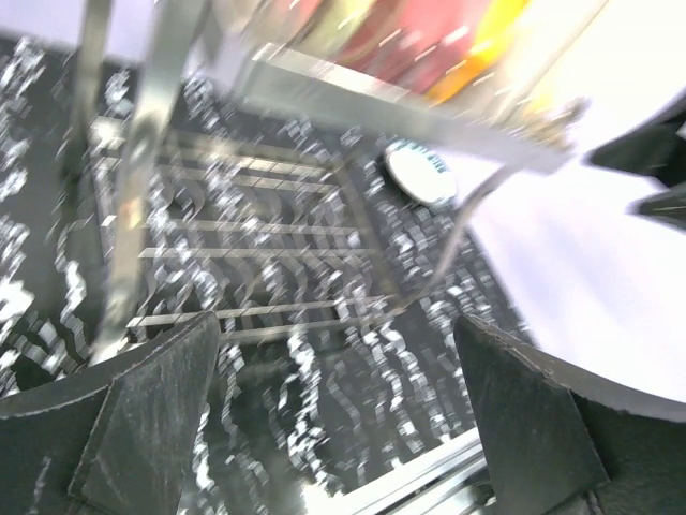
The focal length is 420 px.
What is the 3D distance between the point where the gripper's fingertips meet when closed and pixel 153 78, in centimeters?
17.2

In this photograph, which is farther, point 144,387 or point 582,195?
point 582,195

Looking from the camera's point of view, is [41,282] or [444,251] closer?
[41,282]

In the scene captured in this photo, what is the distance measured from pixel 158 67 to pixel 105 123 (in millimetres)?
436

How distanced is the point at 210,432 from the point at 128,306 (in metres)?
0.193

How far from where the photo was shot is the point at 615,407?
0.207ft

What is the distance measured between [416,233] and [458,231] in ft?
1.053

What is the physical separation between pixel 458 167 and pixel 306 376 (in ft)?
2.337

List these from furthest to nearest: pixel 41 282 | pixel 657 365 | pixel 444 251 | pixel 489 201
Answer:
pixel 489 201, pixel 657 365, pixel 444 251, pixel 41 282

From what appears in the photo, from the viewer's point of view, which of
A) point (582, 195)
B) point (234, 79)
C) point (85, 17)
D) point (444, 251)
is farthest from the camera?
point (582, 195)

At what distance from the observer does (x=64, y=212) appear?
48.1 cm

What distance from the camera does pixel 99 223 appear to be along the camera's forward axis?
0.496 m

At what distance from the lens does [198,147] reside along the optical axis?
0.649 m

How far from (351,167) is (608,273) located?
54.4 cm

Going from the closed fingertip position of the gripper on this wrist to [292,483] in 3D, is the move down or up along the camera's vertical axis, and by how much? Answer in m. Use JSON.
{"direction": "down", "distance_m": 0.228}

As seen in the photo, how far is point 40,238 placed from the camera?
0.451m

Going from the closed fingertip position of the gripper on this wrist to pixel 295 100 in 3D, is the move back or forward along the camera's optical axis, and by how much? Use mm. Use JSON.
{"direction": "forward", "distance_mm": 72}

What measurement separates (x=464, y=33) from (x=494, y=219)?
0.770 meters

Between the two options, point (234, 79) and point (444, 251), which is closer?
point (234, 79)

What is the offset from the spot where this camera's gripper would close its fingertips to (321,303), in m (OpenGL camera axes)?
(-0.033, -0.043, -0.471)

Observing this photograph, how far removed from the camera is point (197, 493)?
0.407m

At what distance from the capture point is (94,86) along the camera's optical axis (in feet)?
1.394

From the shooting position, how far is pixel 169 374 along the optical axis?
100mm

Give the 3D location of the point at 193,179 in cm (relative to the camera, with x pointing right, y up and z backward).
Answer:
(-22.1, 12.0, -61.0)

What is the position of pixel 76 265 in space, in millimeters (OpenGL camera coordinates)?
(-296, -5, -457)

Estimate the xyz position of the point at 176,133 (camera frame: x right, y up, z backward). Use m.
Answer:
(-0.259, 0.196, -0.639)

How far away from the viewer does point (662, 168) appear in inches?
16.04
